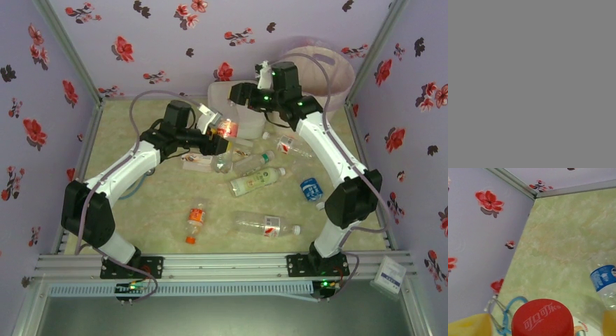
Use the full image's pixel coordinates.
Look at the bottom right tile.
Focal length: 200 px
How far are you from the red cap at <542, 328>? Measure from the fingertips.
0.6 centimeters
